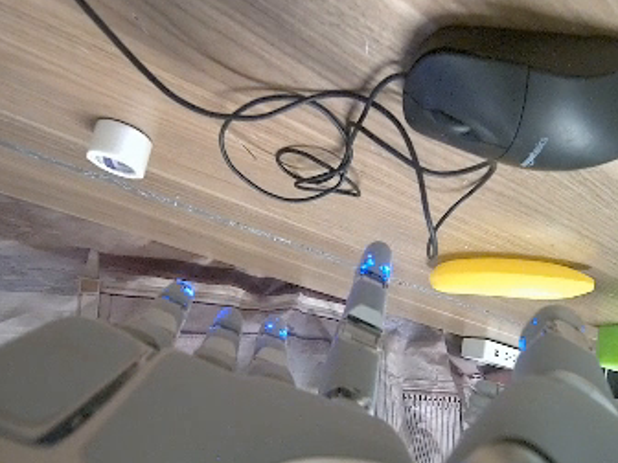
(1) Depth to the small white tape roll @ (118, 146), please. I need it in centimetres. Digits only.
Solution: 30.9
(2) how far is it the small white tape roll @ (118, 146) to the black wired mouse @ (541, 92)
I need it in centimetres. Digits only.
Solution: 27.2
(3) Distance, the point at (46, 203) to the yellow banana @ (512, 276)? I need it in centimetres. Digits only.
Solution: 62.3
